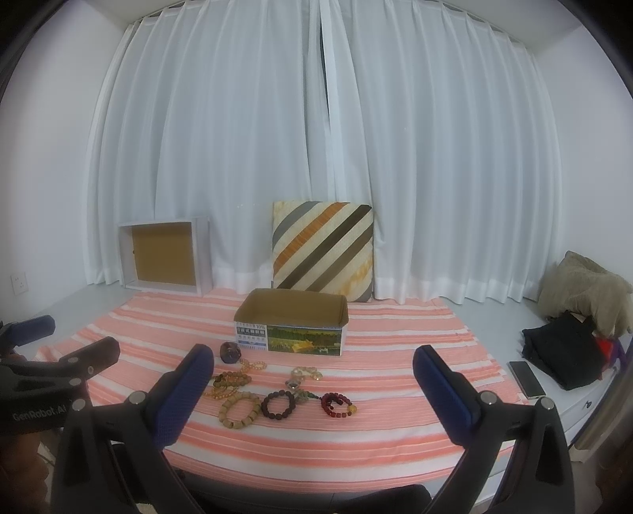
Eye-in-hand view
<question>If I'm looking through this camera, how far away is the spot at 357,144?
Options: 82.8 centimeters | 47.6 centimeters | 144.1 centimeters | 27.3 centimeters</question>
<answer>82.8 centimeters</answer>
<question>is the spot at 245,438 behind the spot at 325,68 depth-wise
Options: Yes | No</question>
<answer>No</answer>
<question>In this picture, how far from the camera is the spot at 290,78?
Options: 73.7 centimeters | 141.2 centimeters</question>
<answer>73.7 centimeters</answer>
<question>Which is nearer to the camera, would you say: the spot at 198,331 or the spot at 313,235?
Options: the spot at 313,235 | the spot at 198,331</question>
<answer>the spot at 198,331</answer>
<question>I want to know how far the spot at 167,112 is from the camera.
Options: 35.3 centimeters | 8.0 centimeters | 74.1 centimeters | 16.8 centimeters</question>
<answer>74.1 centimeters</answer>
